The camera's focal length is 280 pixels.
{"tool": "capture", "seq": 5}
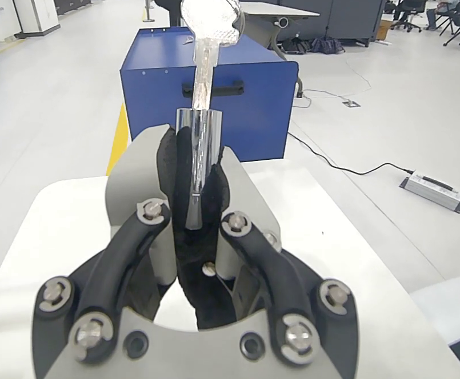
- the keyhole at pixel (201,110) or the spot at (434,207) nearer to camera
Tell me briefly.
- I'd say the keyhole at pixel (201,110).
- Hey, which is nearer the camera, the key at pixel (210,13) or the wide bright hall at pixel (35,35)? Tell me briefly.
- The key, by the look of it.
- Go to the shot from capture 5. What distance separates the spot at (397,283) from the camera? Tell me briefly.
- 0.437 metres from the camera.
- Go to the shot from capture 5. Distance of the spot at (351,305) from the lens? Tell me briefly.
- Looks like 0.077 metres.
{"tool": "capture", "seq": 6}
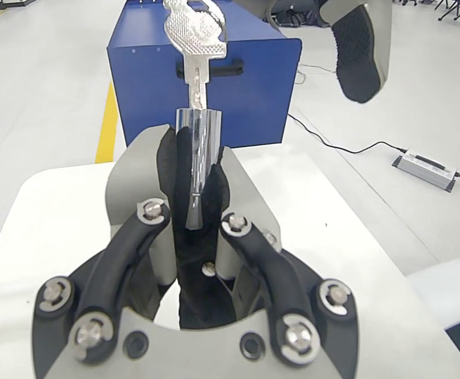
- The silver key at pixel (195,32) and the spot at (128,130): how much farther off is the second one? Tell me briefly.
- Roughly 0.491 metres.
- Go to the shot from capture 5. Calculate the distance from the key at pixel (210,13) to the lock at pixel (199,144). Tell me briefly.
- That's roughly 0.060 metres.
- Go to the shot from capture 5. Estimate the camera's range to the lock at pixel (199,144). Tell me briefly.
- The lock at pixel (199,144) sits about 0.106 metres away.
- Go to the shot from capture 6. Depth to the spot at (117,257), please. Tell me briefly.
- It's roughly 0.074 metres from the lens.
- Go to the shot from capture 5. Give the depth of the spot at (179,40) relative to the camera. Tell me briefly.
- Somewhere near 0.857 metres.
